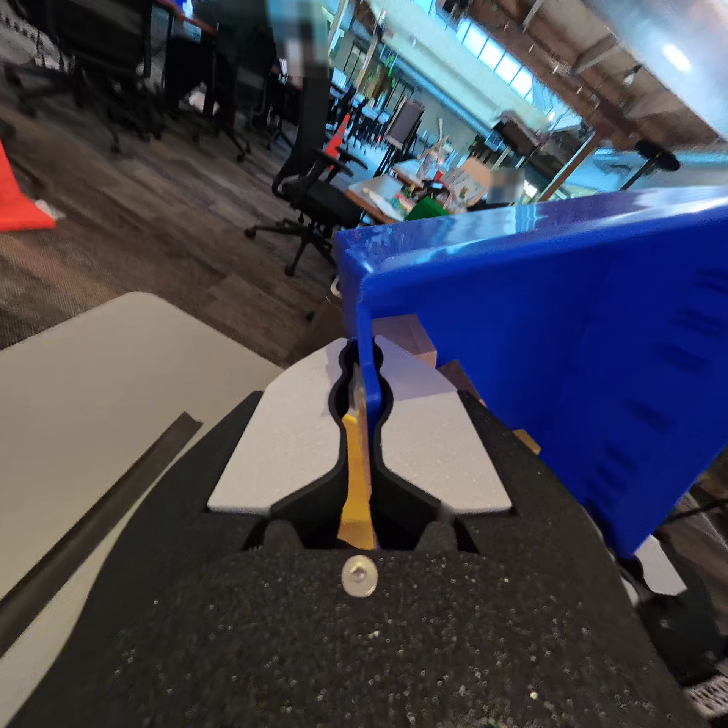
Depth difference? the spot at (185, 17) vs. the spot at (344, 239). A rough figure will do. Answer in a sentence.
Behind the spot at (344, 239), at a greater camera distance, sits the spot at (185, 17), by 202cm.
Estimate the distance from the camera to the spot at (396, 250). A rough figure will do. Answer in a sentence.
The range from the camera to the spot at (396, 250) is 10cm.
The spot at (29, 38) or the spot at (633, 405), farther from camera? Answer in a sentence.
Of the spot at (29, 38) and the spot at (633, 405), the more distant from the viewpoint is the spot at (29, 38).
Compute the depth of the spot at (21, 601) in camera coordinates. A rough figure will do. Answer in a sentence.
Measured from the camera, the spot at (21, 601) is 19cm away.
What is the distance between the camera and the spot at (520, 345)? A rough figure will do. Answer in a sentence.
In this image, the depth of the spot at (520, 345) is roughly 22cm.
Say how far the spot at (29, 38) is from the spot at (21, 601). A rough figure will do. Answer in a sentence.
In the real scene, the spot at (29, 38) and the spot at (21, 601) are separated by 432cm, point to point.
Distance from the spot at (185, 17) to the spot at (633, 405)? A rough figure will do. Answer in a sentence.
Measured in 3D, the distance from the spot at (633, 405) to the spot at (185, 17) is 344cm.
